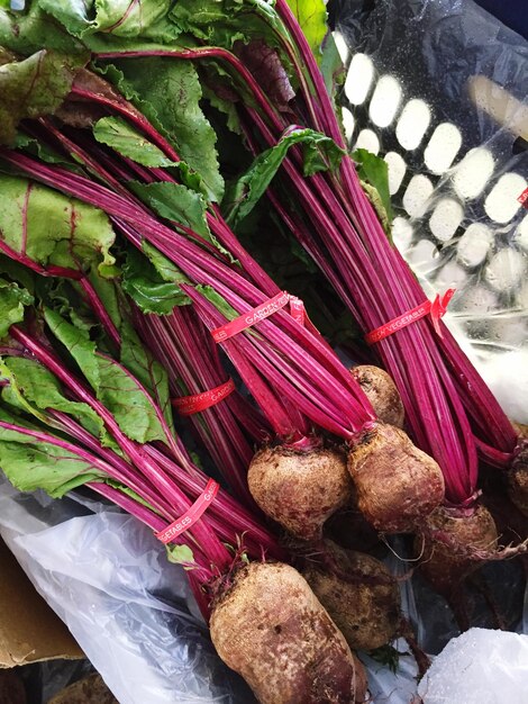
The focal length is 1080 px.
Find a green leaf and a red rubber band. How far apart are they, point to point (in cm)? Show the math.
Green leaf: pixel (173, 110), depth ≈ 74.1 cm
Red rubber band: pixel (261, 316), depth ≈ 73.0 cm
Offset in the image plane ≈ 15.4 cm
Depth offset = 74.1 − 73.0 = 1.1 cm
Total distance = √(offset in the image plane² + depth offset²) = √(15.4² + 1.1²) = 15.4 cm
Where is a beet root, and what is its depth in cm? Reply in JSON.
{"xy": [393, 479], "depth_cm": 72.5}
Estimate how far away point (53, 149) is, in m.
0.73
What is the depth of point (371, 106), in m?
0.95
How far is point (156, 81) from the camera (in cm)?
73.9
